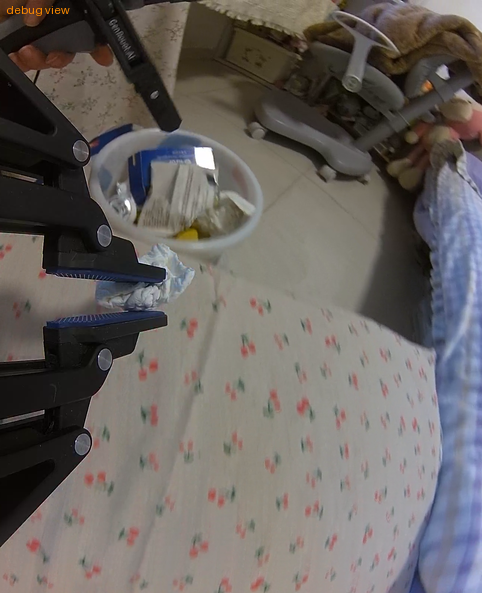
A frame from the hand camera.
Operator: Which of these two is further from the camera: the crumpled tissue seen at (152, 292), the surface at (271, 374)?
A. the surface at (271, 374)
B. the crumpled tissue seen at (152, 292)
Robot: A
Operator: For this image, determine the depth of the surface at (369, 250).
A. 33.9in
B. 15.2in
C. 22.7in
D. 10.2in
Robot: A
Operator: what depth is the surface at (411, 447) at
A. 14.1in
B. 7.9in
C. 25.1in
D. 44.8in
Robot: B
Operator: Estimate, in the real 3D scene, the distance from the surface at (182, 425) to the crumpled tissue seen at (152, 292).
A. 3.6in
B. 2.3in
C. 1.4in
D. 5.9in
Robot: A
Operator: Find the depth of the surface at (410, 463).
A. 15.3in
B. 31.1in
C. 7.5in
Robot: C
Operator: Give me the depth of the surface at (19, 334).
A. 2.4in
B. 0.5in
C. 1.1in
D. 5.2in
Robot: D
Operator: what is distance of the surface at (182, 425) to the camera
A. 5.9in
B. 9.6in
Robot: A
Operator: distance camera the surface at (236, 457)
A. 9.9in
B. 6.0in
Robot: B
